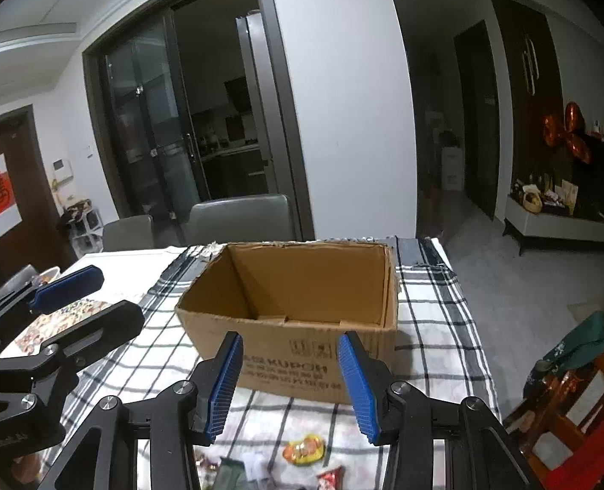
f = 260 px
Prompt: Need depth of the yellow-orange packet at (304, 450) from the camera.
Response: roughly 22 centimetres

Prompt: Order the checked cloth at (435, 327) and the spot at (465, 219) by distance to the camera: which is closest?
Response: the checked cloth at (435, 327)

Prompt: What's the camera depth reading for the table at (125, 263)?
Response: roughly 77 centimetres

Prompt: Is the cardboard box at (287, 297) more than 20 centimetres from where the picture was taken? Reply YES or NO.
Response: YES

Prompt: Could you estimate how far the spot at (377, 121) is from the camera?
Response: roughly 117 centimetres

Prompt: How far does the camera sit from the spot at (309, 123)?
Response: roughly 124 centimetres

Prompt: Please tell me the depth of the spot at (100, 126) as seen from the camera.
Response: roughly 144 centimetres

